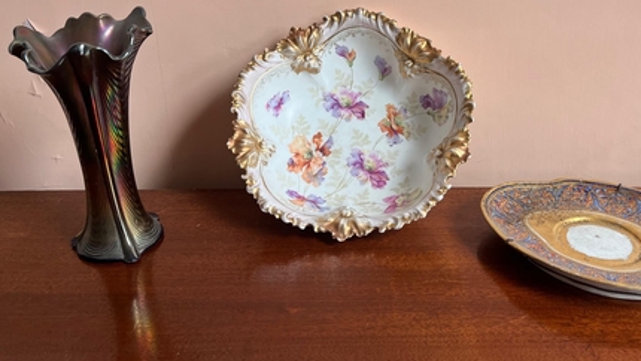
Say which is nearer to the lens: the decorative plate seen at column 351, row 126 or the iridescent glass vase seen at column 99, row 124.
[A] the decorative plate
[B] the iridescent glass vase
B
Let me know the depth of the point at column 190, row 78.
[A] 992 millimetres
[B] 708 millimetres
A
i need the depth for the point at column 453, row 30
[A] 249 millimetres
[B] 979 millimetres
[C] 620 millimetres
[D] 393 millimetres
B
